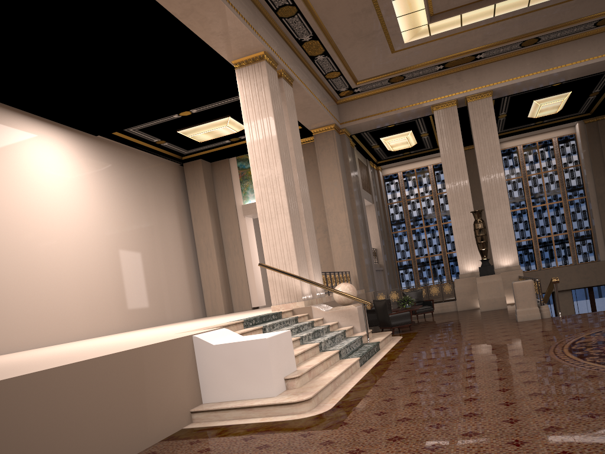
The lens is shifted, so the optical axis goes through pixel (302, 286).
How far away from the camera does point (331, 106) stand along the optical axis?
52.1ft

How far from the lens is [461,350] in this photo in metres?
8.04

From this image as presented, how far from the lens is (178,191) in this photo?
1782 cm

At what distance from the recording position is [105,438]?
177 inches

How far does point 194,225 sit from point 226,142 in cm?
304

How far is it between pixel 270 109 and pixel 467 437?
8734mm

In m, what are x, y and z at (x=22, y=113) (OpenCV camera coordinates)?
(-6.36, -3.94, 11.81)

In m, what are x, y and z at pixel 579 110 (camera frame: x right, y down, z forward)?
(10.51, -6.70, 19.76)

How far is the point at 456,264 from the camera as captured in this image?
23048 millimetres

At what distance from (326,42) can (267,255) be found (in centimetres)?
573

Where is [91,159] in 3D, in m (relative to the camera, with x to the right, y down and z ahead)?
(-5.60, -3.36, 13.81)

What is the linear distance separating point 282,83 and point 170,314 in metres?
7.93

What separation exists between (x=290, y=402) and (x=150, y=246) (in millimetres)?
11522

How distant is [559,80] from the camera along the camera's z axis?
1550 centimetres

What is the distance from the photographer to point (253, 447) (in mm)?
4480

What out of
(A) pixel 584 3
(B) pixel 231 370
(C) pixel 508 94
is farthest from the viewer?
(C) pixel 508 94

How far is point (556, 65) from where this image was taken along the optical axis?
48.6 ft

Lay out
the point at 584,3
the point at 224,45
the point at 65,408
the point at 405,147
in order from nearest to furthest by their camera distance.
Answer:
1. the point at 65,408
2. the point at 224,45
3. the point at 584,3
4. the point at 405,147

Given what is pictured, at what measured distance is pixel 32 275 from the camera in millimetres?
11375

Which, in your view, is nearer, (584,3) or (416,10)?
(416,10)

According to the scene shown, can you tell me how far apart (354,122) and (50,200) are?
30.7 feet

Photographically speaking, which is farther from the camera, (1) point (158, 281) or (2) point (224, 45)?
(1) point (158, 281)

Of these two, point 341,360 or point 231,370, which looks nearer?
point 231,370
